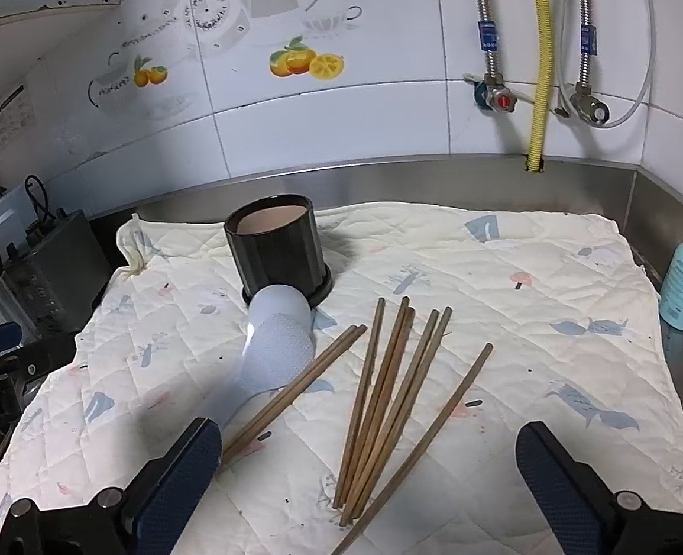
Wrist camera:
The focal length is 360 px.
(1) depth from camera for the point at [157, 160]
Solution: about 53.0 cm
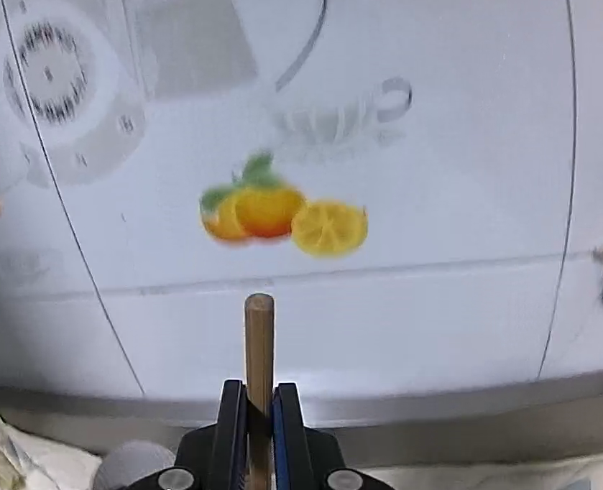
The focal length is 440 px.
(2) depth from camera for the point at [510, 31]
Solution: about 19.8 cm
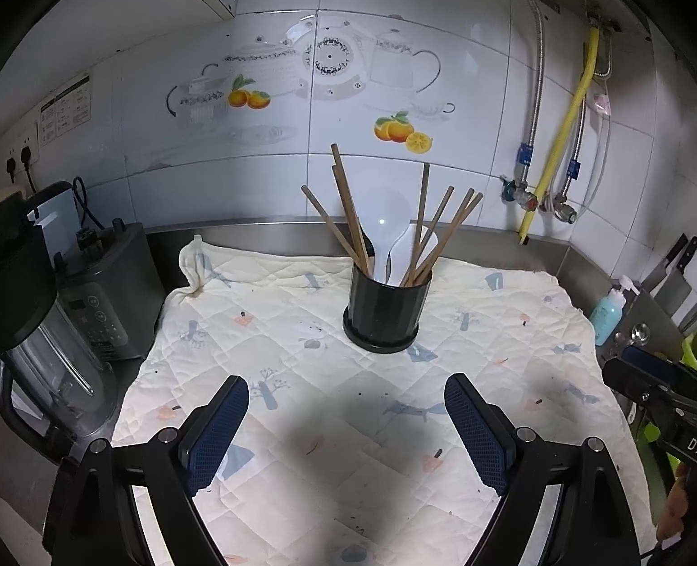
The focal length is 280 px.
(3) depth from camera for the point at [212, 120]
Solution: about 33.6 cm
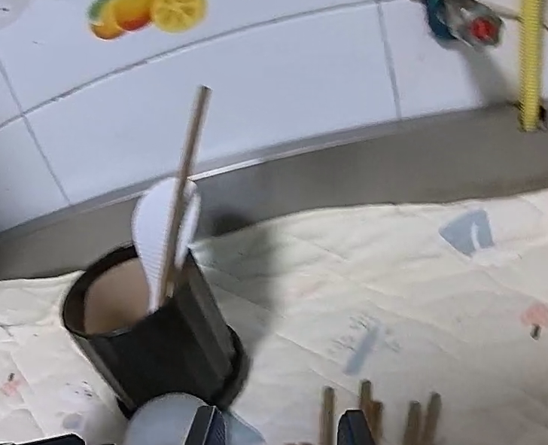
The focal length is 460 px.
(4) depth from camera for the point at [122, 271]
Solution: about 34.6 cm
